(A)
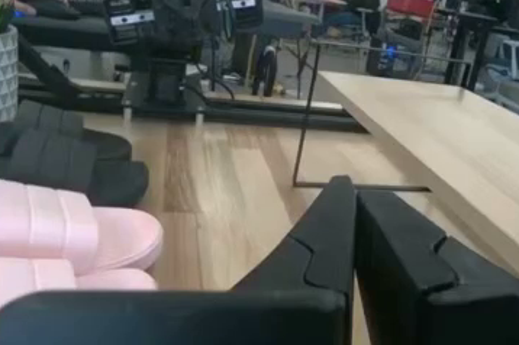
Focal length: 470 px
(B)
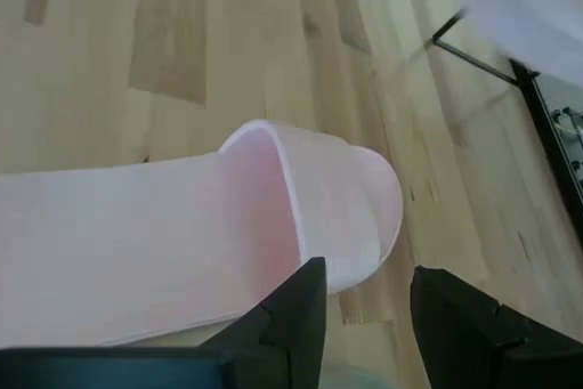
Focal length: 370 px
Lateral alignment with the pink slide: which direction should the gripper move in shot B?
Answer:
left
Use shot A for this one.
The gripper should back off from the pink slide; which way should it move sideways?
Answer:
right
